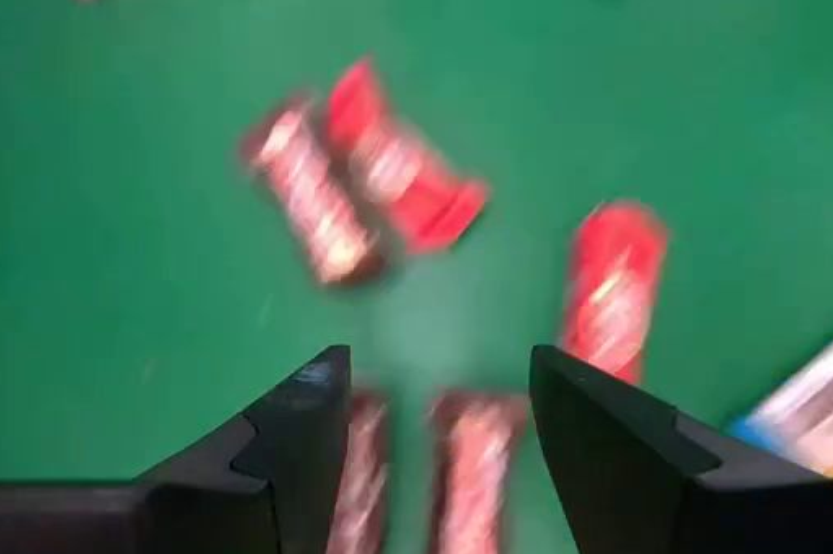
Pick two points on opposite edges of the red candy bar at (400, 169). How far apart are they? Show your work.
Physical size ~ 8.6 cm
Edge pixels: (331, 95), (461, 234)
Apparent size = sqrt((461 - 331)**2 + (234 - 95)**2) = 190 px
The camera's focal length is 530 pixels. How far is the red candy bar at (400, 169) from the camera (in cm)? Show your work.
Depth = focal length * physical size / apparent size = 530 * 8.6 / 190 = 24.0 cm
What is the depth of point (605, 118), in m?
0.231
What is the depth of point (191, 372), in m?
0.253
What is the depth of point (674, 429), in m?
0.070
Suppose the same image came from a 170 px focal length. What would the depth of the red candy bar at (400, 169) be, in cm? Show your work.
Depth = focal length * physical size / apparent size = 170 * 8.6 / 190 = 7.7 cm
